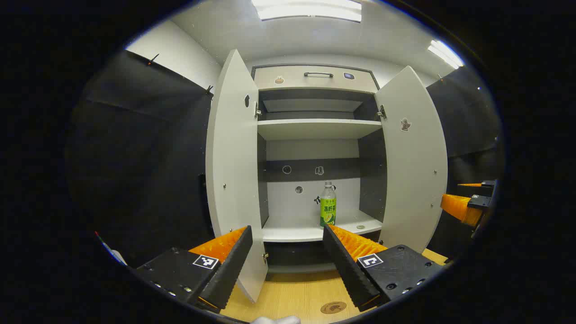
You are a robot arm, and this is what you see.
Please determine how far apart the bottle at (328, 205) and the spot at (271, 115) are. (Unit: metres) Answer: 0.539 metres
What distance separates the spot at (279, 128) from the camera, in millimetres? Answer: 507 millimetres
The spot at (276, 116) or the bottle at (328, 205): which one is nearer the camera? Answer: the bottle at (328, 205)
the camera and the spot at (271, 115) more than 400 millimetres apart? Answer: yep
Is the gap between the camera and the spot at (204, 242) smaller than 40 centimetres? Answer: nope
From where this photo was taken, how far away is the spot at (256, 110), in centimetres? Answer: 43.1 centimetres
